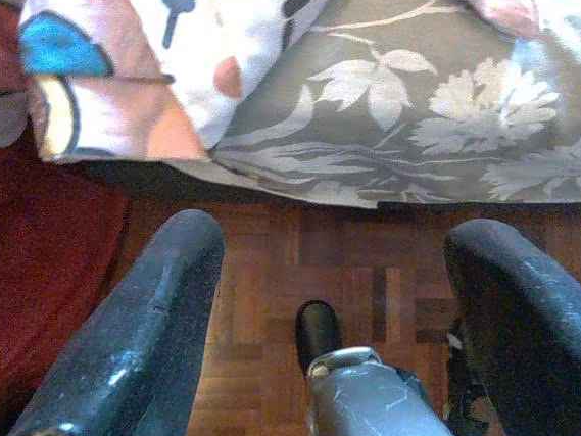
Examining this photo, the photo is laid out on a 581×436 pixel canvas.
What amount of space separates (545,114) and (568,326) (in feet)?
1.07

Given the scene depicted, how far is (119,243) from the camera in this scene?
2.192 ft

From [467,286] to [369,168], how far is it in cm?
33.4

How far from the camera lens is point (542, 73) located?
0.30m

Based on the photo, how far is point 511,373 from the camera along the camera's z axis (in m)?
0.07

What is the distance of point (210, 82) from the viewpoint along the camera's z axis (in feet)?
0.82

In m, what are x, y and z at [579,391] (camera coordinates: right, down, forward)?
(0.041, 0.024, 0.056)

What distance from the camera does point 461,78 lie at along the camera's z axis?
0.30 meters

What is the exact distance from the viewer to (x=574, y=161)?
0.40 metres

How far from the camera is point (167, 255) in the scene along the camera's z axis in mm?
74

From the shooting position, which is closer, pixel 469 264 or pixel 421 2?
pixel 469 264

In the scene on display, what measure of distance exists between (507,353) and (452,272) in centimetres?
2.9

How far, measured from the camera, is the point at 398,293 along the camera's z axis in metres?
0.70

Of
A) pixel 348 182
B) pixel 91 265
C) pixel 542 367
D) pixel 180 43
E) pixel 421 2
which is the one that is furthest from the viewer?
pixel 91 265

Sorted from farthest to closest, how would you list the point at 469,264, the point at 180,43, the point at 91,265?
the point at 91,265, the point at 180,43, the point at 469,264

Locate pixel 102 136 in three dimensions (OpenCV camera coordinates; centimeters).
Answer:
(-11.7, -5.1, 25.7)

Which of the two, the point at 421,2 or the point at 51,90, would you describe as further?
the point at 421,2

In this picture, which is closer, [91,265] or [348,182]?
[348,182]

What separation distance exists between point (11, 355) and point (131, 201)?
27.5 cm

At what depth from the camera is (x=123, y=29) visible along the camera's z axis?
23.5 centimetres

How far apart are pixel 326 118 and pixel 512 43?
0.15 m

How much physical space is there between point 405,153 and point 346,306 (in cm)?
38.3

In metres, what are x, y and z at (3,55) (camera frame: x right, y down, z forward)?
(-0.166, -0.094, 0.240)
